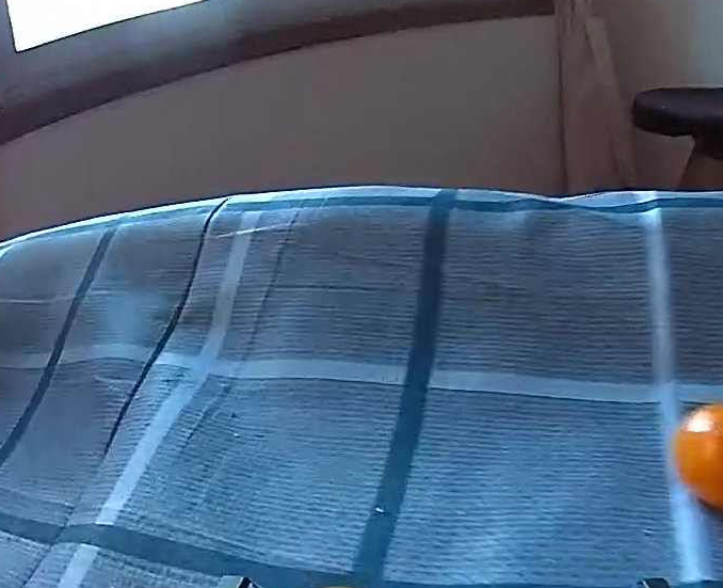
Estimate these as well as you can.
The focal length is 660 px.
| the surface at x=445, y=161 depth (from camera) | 1870 mm |
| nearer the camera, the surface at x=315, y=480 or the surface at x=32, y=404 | the surface at x=315, y=480 |
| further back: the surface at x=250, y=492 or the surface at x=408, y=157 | the surface at x=408, y=157 |
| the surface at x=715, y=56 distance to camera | 1969 mm |
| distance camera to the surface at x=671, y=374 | 246 mm |
